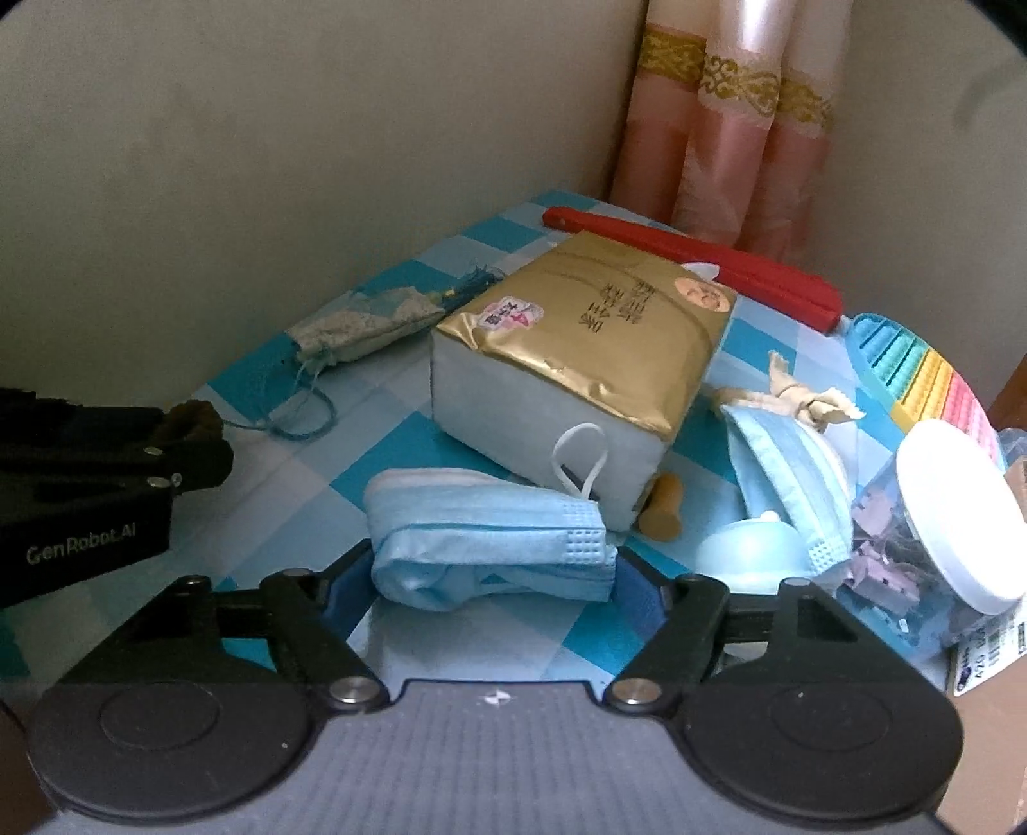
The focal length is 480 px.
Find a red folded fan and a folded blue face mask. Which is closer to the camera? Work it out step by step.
Red folded fan: at (765, 281), depth ≈ 33.1 cm
Folded blue face mask: at (490, 546), depth ≈ 12.7 cm
Compare the depths: 12.7 < 33.1
Closer to the camera: folded blue face mask
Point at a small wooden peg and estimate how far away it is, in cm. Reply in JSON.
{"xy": [664, 511], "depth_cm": 17.6}
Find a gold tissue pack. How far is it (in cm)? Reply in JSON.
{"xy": [578, 360], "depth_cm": 15.7}
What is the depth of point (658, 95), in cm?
42.4
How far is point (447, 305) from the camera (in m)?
0.247
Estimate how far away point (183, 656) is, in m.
0.059
